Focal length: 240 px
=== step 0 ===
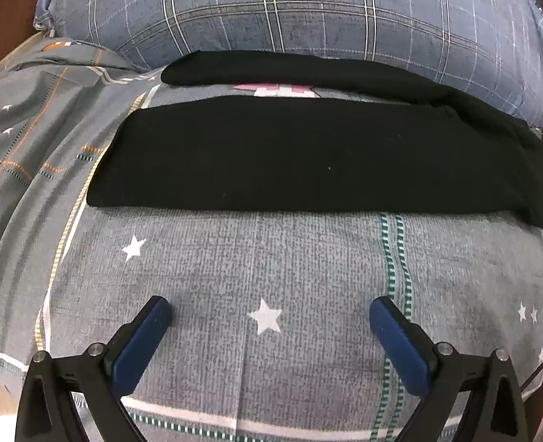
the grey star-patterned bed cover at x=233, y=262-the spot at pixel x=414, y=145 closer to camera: the grey star-patterned bed cover at x=233, y=262
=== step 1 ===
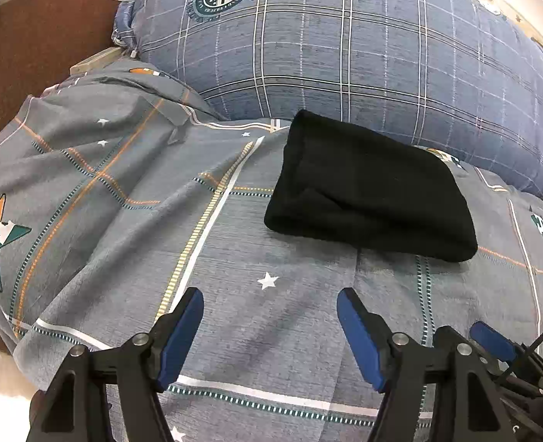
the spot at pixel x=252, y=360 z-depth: 6.1 inches
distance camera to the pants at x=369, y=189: 7.3 inches
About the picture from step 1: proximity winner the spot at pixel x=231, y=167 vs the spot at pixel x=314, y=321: the spot at pixel x=314, y=321
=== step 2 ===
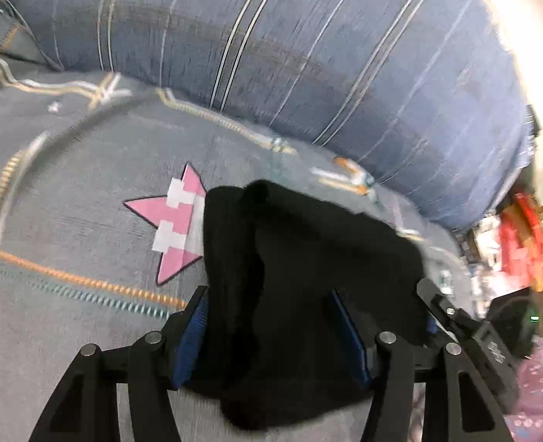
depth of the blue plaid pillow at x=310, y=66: 9.4 inches
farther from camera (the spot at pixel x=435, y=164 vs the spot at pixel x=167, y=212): the spot at pixel x=435, y=164
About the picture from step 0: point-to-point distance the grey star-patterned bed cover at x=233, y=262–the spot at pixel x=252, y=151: 2.8 inches
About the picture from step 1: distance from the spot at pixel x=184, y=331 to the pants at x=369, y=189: 6.7 inches
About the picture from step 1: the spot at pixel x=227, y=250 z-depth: 8.7 inches
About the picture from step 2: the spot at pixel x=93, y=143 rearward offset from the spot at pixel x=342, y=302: 1.9 inches
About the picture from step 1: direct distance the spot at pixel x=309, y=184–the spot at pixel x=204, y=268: 4.6 inches
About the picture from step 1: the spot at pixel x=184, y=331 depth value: 3.2 inches
